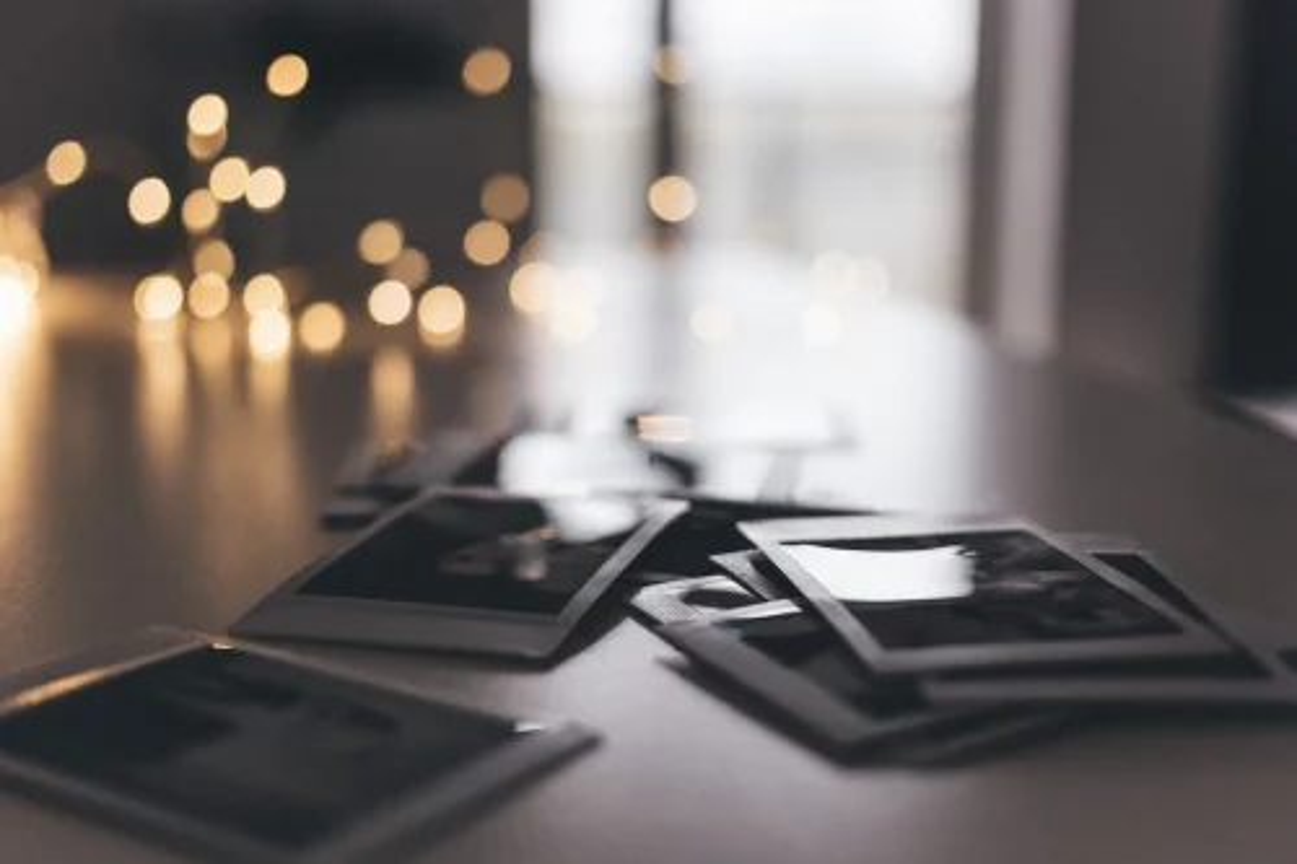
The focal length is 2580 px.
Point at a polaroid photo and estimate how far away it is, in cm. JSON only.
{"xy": [971, 595], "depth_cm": 64.0}
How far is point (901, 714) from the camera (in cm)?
58.3
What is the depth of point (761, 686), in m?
0.604
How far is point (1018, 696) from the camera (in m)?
0.582
